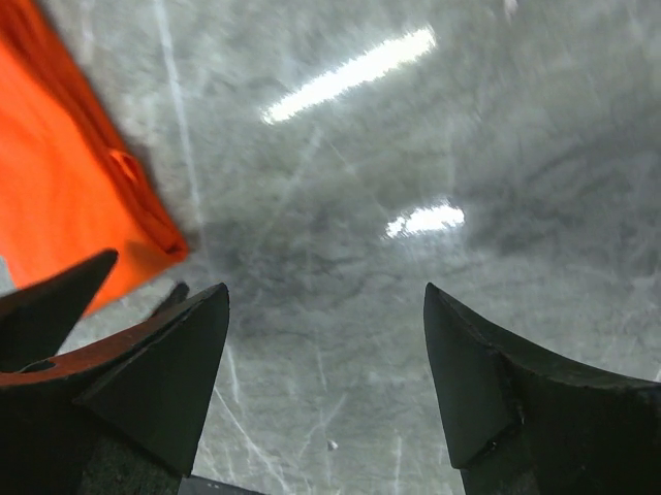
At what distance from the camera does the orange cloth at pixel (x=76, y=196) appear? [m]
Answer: 0.254
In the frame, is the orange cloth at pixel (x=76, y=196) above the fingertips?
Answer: yes
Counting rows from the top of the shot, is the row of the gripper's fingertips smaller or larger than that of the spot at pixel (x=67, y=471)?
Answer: smaller
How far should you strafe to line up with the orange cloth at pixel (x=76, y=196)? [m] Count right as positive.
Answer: -0.161
